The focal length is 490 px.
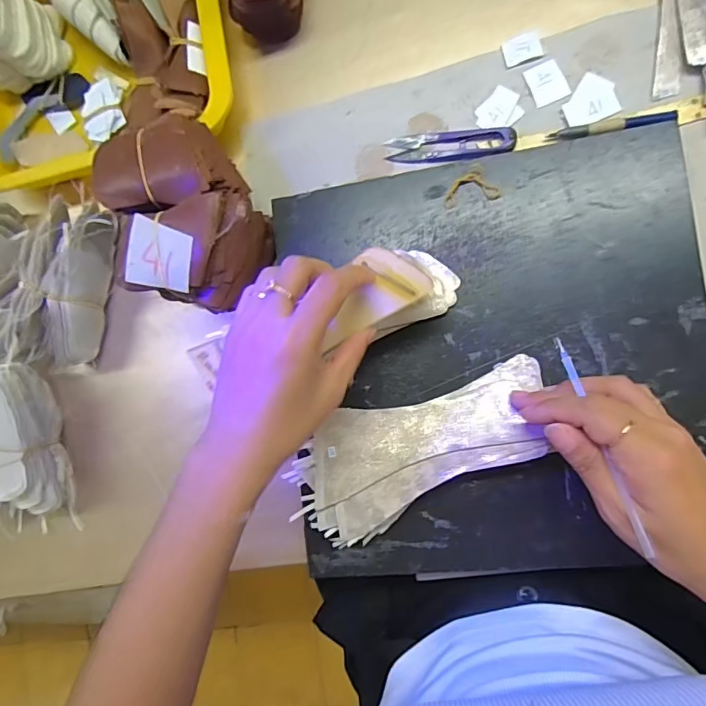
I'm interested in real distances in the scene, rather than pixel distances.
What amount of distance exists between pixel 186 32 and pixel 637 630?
1.912ft

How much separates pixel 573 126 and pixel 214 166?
271 millimetres

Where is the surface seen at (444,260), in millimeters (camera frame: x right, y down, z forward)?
(69, -69, 371)

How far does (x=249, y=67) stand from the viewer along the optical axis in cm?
43.3

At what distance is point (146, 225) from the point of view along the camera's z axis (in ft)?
1.147

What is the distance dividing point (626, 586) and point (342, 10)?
516 millimetres

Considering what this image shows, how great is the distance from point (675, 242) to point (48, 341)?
1.635ft

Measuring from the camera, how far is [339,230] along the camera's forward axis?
0.389 m

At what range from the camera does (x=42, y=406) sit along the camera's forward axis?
0.422 meters

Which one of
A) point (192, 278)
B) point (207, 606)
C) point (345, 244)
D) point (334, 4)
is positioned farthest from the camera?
point (334, 4)

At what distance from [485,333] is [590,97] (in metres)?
0.199

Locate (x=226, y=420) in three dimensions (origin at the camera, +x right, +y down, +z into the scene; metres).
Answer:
(-0.071, 0.038, 0.275)

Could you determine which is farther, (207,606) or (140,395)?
(140,395)

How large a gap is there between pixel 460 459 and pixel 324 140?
0.283m

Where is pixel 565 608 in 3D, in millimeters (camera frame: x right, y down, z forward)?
(155, 186, 352)

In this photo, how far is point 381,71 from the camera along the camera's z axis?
415 millimetres

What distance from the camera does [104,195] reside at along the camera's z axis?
36.0 centimetres

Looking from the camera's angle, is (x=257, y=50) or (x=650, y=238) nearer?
(x=650, y=238)

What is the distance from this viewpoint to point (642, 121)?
14.27 inches

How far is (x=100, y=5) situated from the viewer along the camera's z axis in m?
0.411

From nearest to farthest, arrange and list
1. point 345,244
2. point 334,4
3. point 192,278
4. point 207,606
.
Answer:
point 207,606 → point 192,278 → point 345,244 → point 334,4

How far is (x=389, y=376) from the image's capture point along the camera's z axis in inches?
14.72

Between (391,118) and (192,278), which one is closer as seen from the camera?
(192,278)
